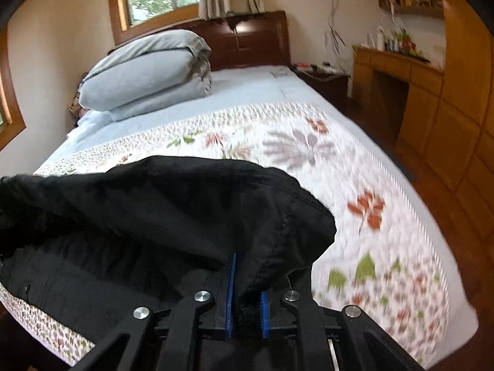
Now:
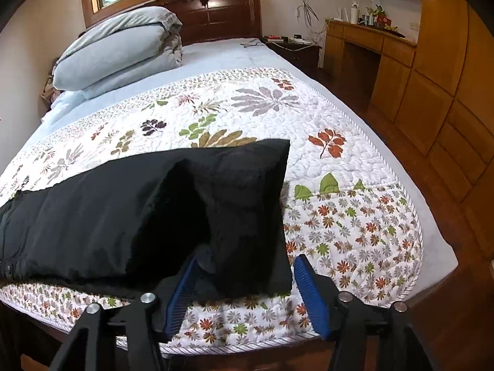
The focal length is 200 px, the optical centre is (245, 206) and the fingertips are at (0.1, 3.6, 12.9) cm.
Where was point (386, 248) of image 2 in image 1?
[411, 334]
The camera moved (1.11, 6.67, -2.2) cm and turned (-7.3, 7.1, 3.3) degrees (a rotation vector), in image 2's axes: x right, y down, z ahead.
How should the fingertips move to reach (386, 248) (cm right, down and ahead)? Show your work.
In image 1: (411, 334)
Lens distortion: too large to triangulate
Depth by eye ≈ 19.4 cm
Right of the camera ≈ 16.9 cm
Down from the camera ≈ 5.1 cm
From the fingertips = (right, down, depth) - fingertips = (16.9, 5.1, 19.4) - (0.1, 3.6, 12.9) = (16.8, 1.5, 6.5) cm
Between the fingers? no
